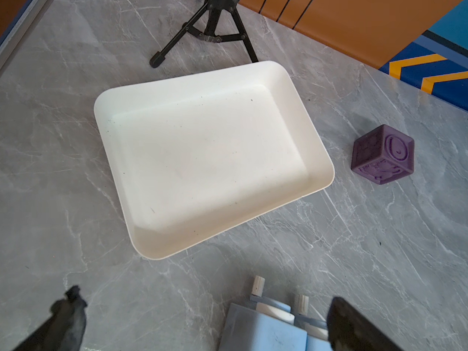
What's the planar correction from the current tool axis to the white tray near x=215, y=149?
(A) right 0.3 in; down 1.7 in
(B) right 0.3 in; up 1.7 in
(A)
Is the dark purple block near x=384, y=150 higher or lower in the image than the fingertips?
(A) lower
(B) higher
(B)
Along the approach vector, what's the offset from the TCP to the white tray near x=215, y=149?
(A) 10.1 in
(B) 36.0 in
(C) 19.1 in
(A)
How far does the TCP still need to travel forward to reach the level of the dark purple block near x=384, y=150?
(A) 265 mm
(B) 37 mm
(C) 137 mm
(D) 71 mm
(A)
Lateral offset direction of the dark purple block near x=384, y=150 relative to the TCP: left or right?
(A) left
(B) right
(B)
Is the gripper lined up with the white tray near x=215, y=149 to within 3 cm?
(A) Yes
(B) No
(B)
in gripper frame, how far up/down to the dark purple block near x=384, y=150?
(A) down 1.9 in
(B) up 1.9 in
(A)
